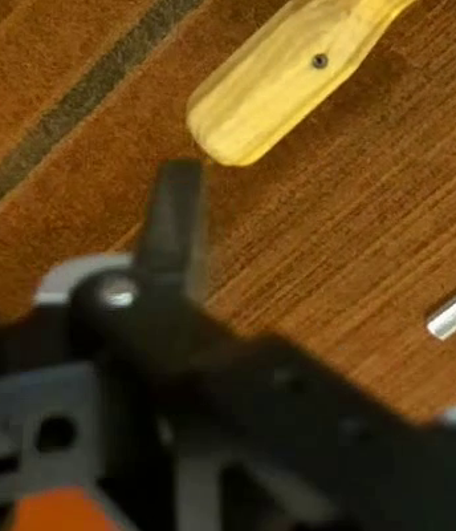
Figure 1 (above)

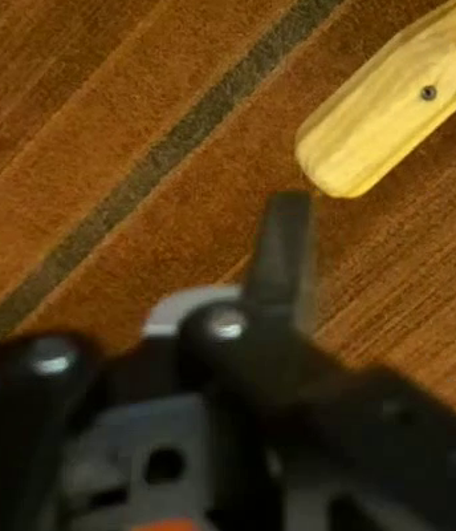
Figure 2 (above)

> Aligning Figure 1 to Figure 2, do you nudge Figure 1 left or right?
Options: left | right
right
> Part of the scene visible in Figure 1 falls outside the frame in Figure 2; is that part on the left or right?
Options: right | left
right
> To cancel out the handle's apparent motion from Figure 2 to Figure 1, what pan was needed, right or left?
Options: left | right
left
